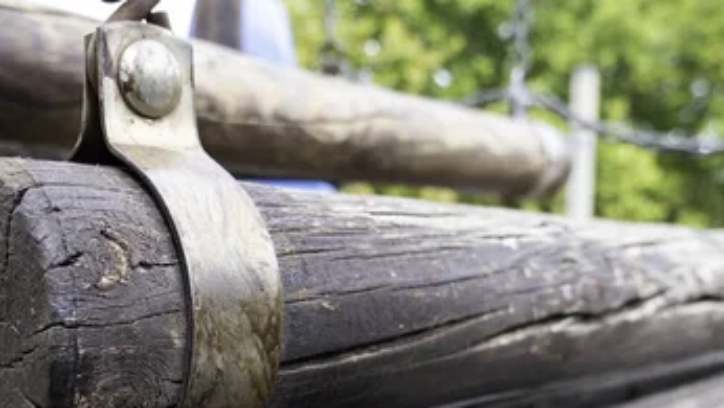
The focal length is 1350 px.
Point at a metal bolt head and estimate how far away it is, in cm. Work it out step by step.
Location: (149, 78)
Opposite edges: (139, 40), (160, 118)
Span in the image = sqrt((160 - 139)**2 + (118 - 40)**2) = 81 px
Actual span ~ 2.5 cm
Distance from the camera = focal length * actual span / span in the image = 1350 * 2.5 / 81 = 41.7 cm
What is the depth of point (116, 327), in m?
0.39
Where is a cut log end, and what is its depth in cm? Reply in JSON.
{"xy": [47, 323], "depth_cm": 38.2}
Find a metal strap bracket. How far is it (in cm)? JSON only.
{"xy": [199, 233], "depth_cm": 40.9}
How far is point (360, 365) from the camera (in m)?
0.47
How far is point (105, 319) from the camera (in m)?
0.39
